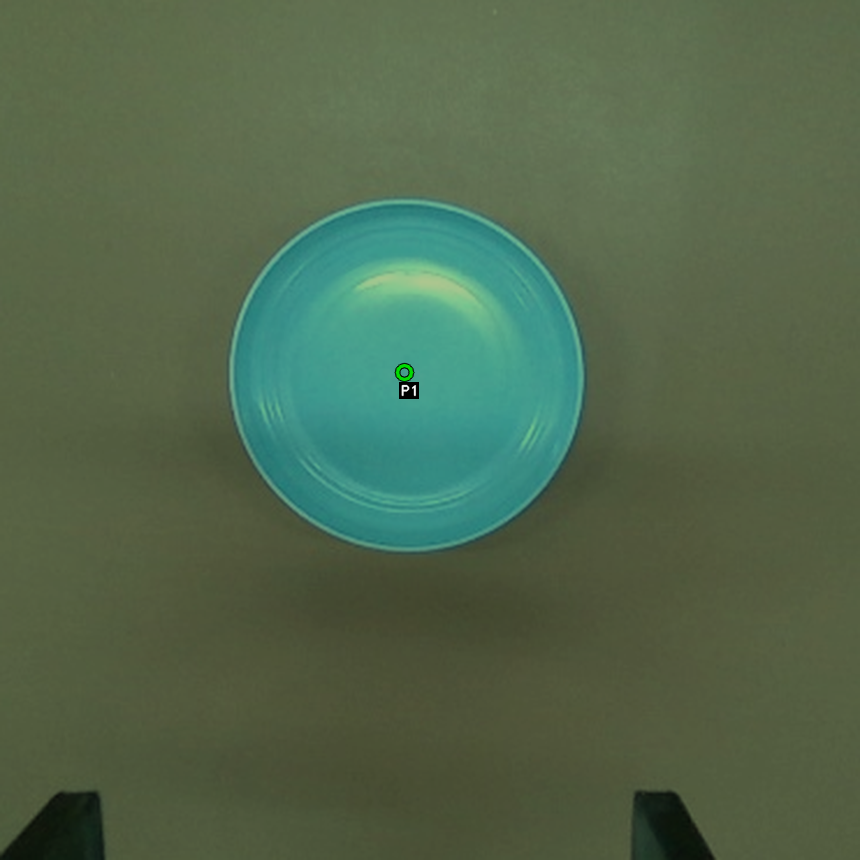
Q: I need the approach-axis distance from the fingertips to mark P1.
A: About 363 millimeters along the axis.
